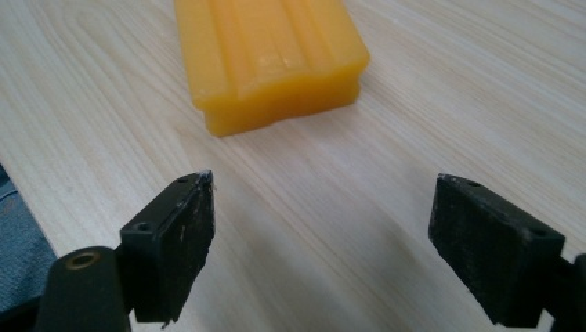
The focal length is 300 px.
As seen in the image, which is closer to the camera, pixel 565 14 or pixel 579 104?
pixel 579 104

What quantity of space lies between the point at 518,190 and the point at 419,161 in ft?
0.142

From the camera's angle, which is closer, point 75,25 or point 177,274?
point 177,274

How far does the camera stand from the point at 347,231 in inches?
4.86

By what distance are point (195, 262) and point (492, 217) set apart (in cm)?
7.4

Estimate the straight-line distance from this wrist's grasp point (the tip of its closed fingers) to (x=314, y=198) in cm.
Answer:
1.8

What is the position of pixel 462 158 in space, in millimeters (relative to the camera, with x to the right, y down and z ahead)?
(77, -3, 135)

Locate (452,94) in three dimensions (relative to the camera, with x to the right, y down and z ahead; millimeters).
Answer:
(79, -35, 148)

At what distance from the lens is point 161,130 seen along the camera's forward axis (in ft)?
0.471

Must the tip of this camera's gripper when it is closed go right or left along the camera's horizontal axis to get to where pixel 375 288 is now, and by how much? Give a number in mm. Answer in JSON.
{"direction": "right", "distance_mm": 23}

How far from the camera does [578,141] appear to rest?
138mm

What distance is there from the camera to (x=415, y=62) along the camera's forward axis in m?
0.156

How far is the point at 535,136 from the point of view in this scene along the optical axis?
139mm

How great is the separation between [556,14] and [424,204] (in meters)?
0.142

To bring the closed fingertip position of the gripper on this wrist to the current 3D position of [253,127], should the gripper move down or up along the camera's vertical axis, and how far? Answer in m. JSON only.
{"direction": "up", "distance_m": 0.024}

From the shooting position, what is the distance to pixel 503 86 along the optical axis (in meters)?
0.150

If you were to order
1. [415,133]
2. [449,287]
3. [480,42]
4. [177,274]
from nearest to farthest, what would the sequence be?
[177,274], [449,287], [415,133], [480,42]

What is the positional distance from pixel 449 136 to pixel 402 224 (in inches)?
1.95

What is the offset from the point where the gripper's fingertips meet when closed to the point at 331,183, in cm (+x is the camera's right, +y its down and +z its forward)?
(0.8, 0.1, 1.9)

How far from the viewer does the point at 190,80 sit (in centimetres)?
11.5

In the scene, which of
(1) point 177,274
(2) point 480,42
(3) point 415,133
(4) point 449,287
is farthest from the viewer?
(2) point 480,42

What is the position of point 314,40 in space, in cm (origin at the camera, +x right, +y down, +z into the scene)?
(0.9, -5.1, 12.2)

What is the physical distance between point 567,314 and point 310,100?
0.103m

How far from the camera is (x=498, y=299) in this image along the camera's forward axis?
0.068m

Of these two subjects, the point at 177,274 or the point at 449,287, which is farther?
the point at 449,287

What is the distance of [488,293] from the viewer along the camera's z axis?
0.234 feet

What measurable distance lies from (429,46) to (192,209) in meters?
0.149
